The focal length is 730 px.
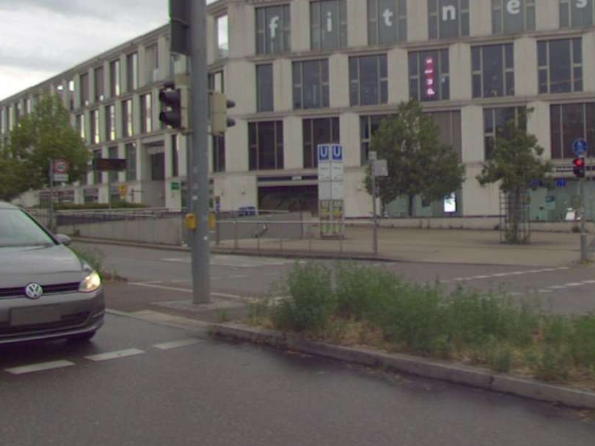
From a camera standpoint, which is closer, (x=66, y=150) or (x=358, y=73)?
(x=66, y=150)

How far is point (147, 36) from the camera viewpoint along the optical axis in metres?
64.2

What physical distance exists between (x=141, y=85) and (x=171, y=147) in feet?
25.3

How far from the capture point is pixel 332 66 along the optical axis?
1930 inches

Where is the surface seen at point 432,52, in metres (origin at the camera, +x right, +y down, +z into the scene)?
(8.83, -10.84, 46.48)

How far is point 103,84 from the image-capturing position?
72.6 metres

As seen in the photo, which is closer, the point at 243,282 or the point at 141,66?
the point at 243,282

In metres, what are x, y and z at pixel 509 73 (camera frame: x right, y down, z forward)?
(13.37, -9.21, 44.43)

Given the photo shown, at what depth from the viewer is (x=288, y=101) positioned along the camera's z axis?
5056 cm

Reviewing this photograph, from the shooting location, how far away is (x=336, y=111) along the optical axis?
48881 mm

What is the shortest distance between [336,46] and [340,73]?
2012 mm

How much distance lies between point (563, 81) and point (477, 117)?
12762mm

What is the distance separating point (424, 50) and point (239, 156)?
14961 millimetres

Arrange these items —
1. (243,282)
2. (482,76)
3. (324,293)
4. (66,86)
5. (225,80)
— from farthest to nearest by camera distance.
(66,86)
(225,80)
(482,76)
(243,282)
(324,293)

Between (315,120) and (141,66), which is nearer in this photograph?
(315,120)

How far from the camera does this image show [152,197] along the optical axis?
219 feet

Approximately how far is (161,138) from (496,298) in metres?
53.5

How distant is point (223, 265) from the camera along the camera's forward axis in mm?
19460

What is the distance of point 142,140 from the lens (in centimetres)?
6523

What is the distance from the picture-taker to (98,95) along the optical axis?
2948 inches

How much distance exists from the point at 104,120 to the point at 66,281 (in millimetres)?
68379

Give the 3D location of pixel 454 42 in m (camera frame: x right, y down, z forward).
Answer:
(10.06, -11.23, 45.40)

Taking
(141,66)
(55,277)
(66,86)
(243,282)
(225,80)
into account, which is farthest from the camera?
(66,86)
